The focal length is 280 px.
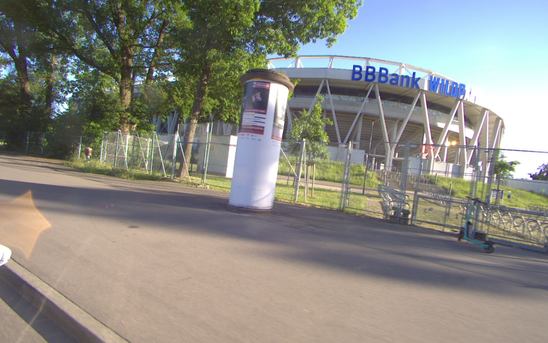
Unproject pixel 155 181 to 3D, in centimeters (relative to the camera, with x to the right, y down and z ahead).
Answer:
(-631, 12, 1485)

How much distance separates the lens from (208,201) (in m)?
9.61

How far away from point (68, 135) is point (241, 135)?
2194 cm

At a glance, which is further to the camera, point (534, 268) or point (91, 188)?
point (91, 188)

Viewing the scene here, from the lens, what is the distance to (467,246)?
7.31 m

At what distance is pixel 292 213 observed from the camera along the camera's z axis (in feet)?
29.8

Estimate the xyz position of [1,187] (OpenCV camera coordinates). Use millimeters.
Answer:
(-7924, 223, 8157)

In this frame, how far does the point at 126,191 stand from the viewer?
10.1 meters

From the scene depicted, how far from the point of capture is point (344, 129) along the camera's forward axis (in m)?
71.9

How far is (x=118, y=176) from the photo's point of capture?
14.6 metres

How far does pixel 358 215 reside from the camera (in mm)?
10452

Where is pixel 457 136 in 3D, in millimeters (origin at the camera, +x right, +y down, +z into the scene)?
(49922, -11250, 77359)

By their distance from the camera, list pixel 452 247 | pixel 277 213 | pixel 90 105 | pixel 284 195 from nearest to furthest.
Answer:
1. pixel 452 247
2. pixel 277 213
3. pixel 284 195
4. pixel 90 105

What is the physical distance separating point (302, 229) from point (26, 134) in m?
33.1

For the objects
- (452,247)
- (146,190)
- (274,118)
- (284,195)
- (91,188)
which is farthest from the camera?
(284,195)

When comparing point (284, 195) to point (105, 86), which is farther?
point (105, 86)

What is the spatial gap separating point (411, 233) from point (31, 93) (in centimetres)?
3892

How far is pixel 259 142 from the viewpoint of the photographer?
26.4 ft

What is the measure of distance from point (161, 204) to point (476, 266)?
7726 millimetres

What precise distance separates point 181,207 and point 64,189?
4.19m

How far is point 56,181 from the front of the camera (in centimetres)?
1070

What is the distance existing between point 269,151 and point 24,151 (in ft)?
101

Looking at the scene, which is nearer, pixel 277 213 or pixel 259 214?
pixel 259 214
